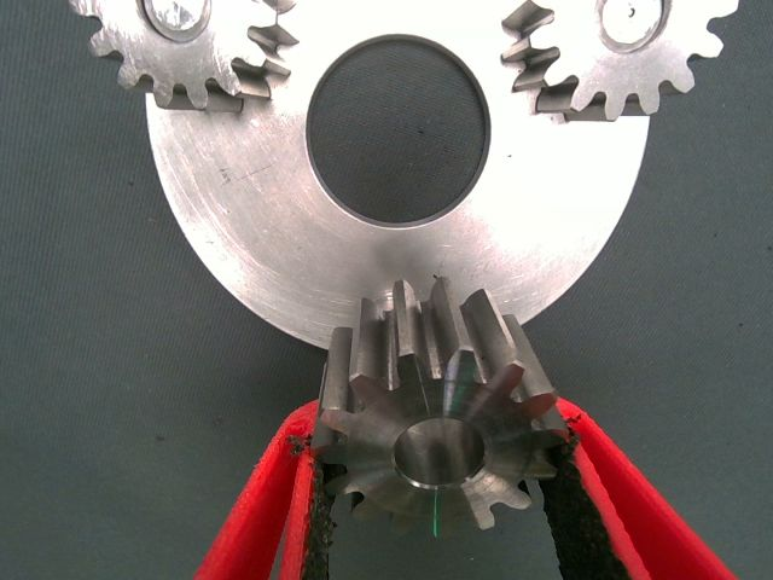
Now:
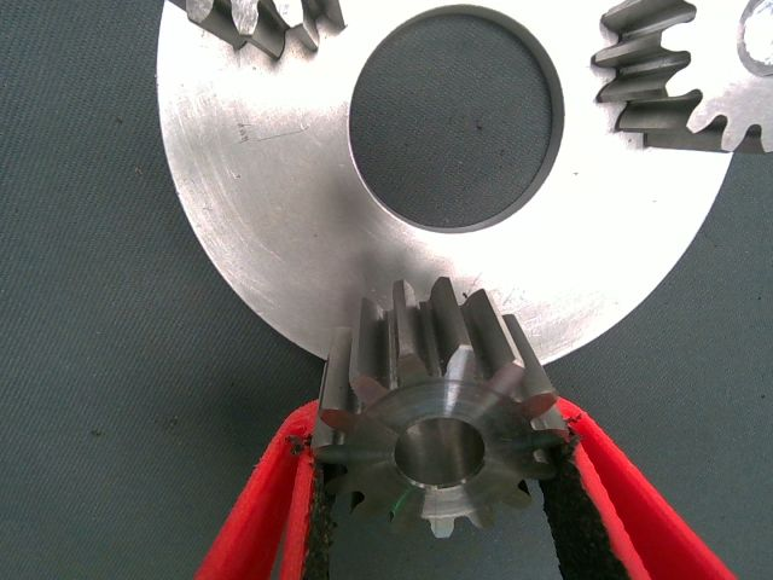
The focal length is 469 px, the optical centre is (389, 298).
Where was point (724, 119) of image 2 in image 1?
[602, 94]
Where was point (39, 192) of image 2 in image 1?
[81, 251]
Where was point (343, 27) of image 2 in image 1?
[287, 74]
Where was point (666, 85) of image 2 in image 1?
[545, 76]
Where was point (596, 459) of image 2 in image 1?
on the gripper
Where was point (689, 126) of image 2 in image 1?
[573, 106]
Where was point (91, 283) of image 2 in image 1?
[133, 316]
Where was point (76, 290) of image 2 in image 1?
[123, 324]
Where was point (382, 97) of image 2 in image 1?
[333, 123]
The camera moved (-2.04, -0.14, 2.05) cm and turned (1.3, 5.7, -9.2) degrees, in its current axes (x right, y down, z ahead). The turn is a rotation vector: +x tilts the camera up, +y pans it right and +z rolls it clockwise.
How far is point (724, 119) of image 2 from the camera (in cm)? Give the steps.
Same point in image 1: (602, 94)
Lens distortion: small
Corrected for the turn = (602, 94) rotated by (-1.3, -5.7, 9.2) degrees = (574, 146)
Disparity in x = 574 - 724 = -150 px
Pixels from centre = 574 - 389 = 185 px
Depth = (focal length · move right - pixels from centre · move ahead) / disparity = (469 · (-2.04) - 185 · 2.05) / (-150) = (-956.76 - 379.25) / (-150) = -1336.01 / (-150) = 8.9 cm
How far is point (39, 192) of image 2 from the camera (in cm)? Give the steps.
Same point in image 1: (81, 251)
Lens distortion: small
Corrected for the turn = (81, 251) rotated by (-1.3, -5.7, 9.2) degrees = (23, 203)
Disparity in x = 23 - 39 = -16 px
Pixels from centre = 23 - 389 = -366 px
Depth = (focal length · move right - pixels from centre · move ahead) / disparity = (469 · (-2.04) - (-366) · 2.05) / (-16) = (-956.76 - (-750.3)) / (-16) = -206.46 / (-16) = 12.9 cm
